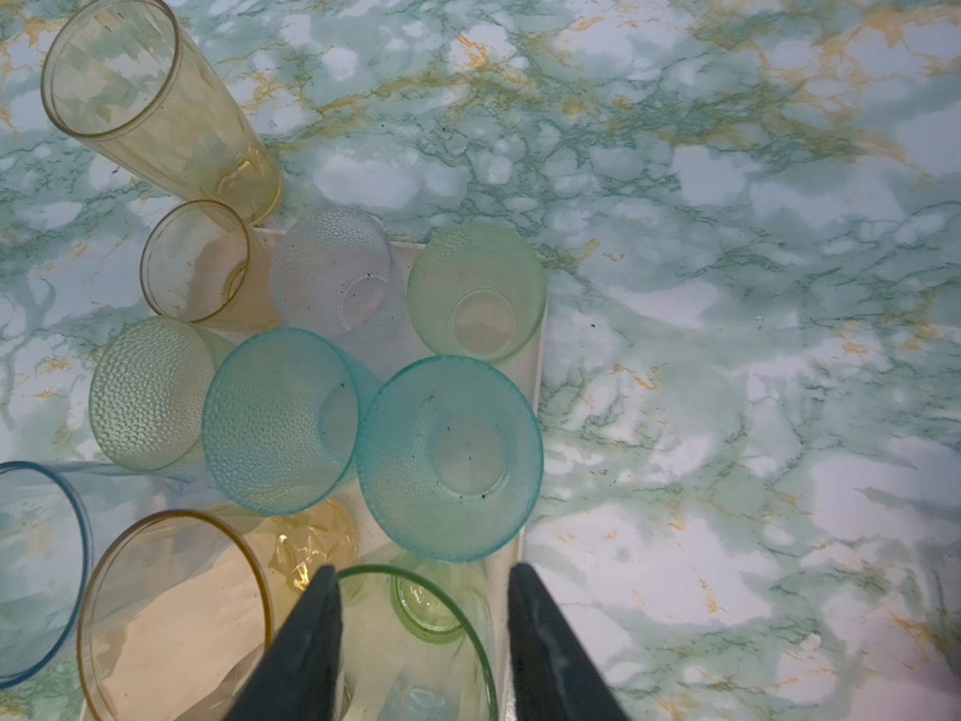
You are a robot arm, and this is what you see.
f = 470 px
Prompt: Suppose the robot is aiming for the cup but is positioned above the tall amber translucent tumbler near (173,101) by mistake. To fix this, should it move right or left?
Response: Right

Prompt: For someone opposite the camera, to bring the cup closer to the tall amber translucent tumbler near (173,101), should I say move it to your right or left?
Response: Right

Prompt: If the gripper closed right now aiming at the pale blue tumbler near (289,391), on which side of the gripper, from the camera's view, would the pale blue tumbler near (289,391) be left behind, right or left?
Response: Left

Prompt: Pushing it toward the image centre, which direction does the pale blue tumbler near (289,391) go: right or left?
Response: Right

